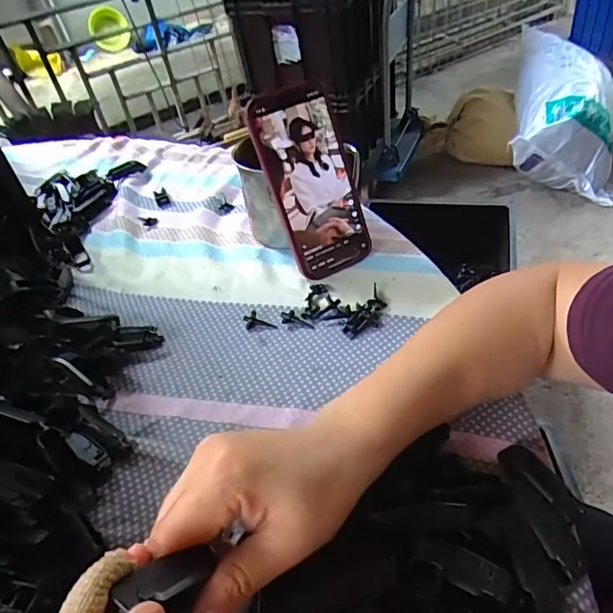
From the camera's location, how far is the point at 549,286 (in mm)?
323

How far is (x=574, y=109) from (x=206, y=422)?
78.28 inches

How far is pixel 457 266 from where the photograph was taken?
4.826ft

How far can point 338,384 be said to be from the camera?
0.37 metres

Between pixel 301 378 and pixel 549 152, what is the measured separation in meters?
1.83

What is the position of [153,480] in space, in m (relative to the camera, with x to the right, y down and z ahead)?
(-0.103, 0.118, 0.332)

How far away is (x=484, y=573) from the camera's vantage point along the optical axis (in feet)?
0.77

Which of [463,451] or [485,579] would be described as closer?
[485,579]

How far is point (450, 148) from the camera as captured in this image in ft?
7.21

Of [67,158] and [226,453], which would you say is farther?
[67,158]

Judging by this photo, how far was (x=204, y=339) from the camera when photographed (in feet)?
1.40

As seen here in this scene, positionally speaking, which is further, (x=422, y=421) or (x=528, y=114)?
(x=528, y=114)

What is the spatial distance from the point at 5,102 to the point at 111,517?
8.571 ft

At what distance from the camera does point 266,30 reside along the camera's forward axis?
1766 millimetres

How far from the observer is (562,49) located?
2.07m

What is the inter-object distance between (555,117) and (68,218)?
1.90m

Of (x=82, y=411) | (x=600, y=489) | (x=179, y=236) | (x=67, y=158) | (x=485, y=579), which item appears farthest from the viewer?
(x=600, y=489)

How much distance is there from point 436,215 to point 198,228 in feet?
3.22

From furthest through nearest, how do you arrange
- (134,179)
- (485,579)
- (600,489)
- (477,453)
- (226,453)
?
(600,489) > (134,179) > (477,453) > (485,579) > (226,453)

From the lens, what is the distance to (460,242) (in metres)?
1.44

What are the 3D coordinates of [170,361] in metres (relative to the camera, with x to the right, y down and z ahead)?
(-0.113, 0.047, 0.414)

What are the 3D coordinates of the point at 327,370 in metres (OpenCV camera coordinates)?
(0.016, 0.051, 0.384)

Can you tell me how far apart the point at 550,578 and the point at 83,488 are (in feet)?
0.95
